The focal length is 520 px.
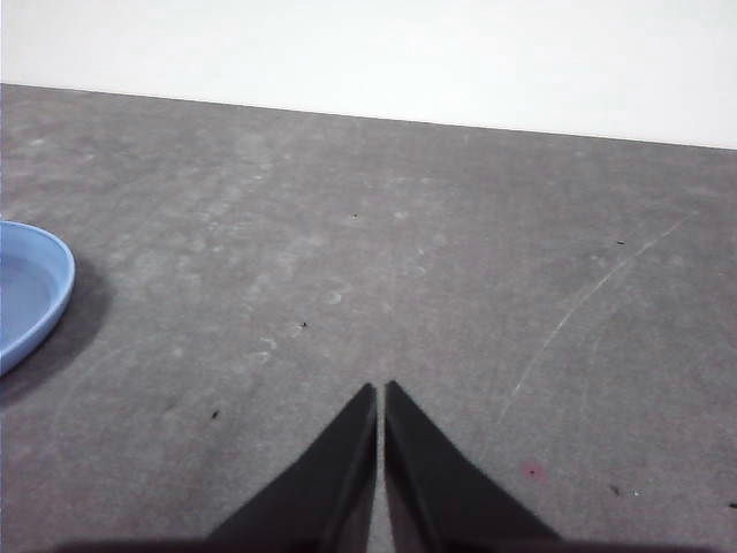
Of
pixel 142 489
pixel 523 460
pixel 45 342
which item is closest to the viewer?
pixel 142 489

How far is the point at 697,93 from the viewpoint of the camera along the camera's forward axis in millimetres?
637

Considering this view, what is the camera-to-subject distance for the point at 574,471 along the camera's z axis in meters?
0.25

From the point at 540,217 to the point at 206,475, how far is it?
0.36m

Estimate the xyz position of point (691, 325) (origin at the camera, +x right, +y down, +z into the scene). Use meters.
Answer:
(0.211, 0.034, 0.352)

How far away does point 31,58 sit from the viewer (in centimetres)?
73.1

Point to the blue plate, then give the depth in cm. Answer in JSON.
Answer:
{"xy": [29, 289], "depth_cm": 33.8}

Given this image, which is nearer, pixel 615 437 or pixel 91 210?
pixel 615 437

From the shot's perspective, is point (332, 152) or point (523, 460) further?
point (332, 152)

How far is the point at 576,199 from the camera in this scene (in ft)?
1.69

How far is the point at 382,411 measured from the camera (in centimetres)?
27.1

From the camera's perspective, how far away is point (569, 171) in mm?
580

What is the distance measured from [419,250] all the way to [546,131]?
0.37 m

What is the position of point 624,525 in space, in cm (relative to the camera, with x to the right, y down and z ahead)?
(10.8, 11.0, 22.7)

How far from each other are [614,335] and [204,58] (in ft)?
2.04

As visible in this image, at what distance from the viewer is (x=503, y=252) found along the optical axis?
421mm

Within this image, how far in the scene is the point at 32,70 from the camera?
0.74m

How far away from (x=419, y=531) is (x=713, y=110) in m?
0.74
